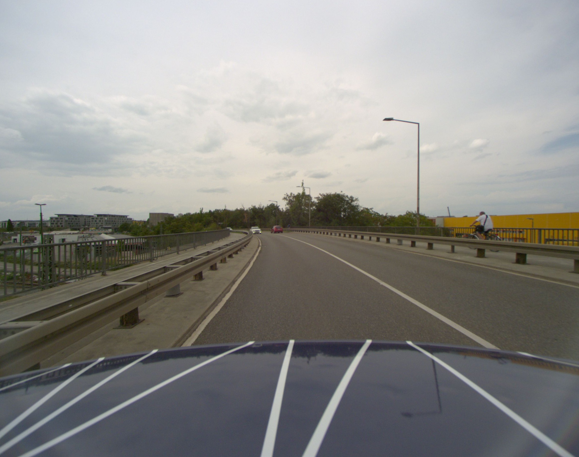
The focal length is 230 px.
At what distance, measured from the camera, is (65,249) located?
521 cm

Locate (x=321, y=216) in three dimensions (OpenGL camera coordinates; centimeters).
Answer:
(623, 236, -4406)

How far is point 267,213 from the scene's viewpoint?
72.7 meters

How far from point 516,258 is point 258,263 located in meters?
9.15

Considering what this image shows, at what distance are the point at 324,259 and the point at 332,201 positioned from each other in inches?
1706

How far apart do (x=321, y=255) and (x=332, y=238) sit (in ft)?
31.5

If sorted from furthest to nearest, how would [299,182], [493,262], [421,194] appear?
[299,182] > [421,194] > [493,262]

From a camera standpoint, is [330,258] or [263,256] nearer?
[330,258]

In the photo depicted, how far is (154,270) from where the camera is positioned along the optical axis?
777cm

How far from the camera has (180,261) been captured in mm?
9605

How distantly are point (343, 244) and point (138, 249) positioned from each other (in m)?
10.8

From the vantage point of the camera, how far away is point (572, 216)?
7439 cm

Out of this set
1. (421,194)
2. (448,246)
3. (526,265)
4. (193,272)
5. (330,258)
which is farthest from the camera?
(421,194)

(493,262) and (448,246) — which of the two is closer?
(493,262)

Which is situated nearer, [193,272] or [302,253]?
[193,272]

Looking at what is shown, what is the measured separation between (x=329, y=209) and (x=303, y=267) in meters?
37.8

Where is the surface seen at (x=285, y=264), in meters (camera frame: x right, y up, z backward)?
(-0.16, -1.44, -9.15)

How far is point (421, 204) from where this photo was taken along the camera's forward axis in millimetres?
15941

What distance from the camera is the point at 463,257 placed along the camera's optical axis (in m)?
8.02

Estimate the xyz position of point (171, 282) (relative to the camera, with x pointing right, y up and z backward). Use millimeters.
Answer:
(-2000, -919, -3896)

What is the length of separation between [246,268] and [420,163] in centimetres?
1428

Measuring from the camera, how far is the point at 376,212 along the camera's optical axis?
61.1 meters

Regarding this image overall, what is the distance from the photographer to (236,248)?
9.57 metres
